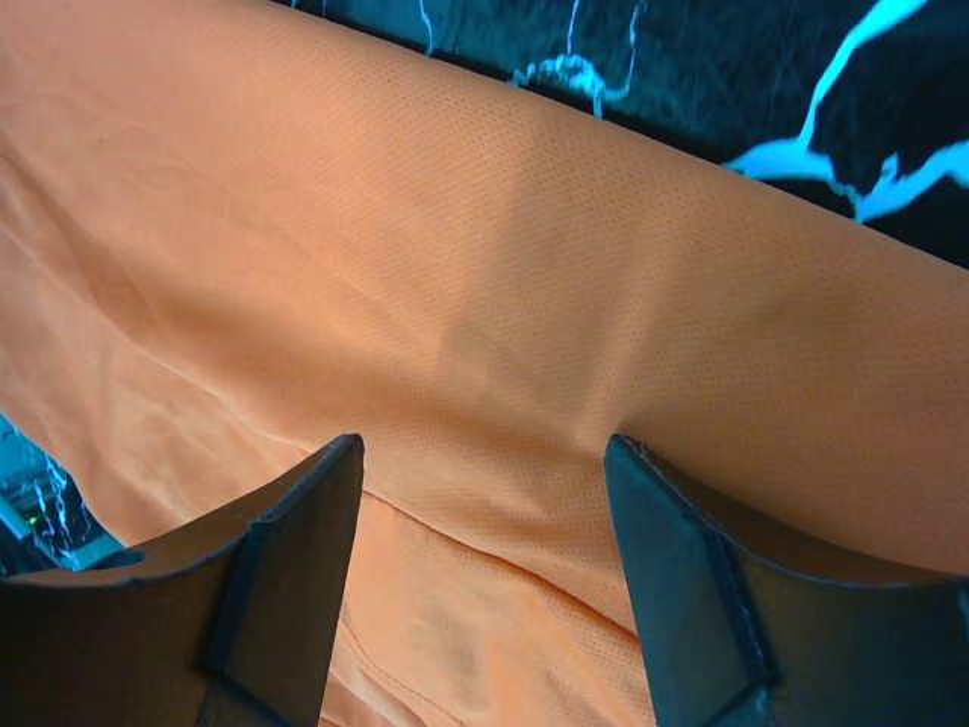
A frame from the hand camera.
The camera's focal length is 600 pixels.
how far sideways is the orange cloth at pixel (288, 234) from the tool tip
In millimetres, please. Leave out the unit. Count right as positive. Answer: -61
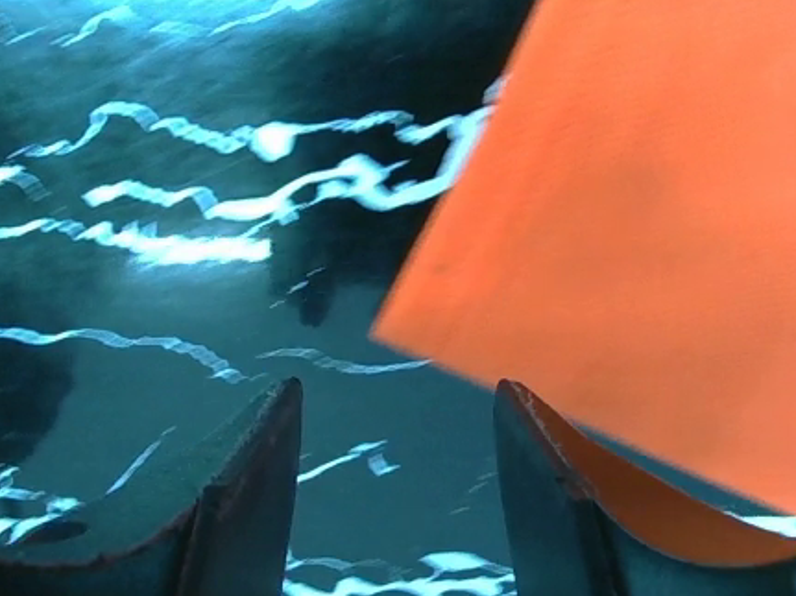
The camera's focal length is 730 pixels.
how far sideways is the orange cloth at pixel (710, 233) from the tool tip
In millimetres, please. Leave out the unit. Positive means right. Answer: 65
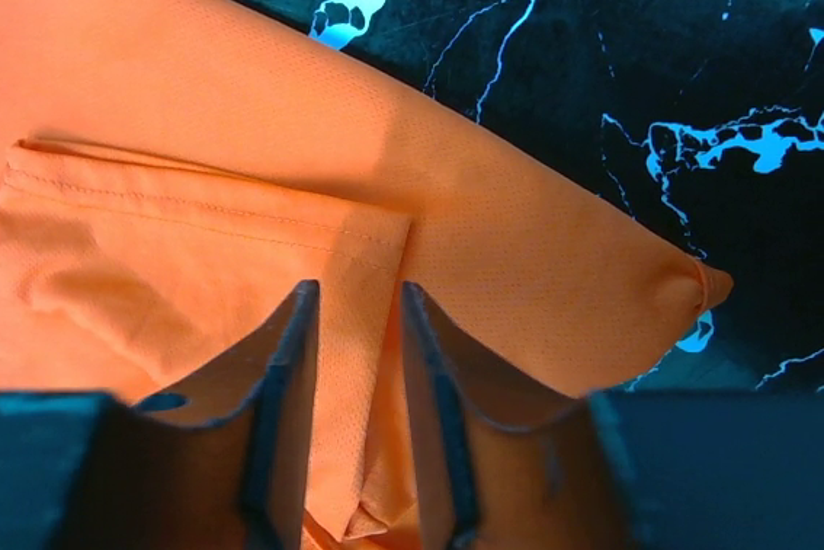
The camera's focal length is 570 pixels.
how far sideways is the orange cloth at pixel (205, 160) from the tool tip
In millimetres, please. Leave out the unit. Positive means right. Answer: -50
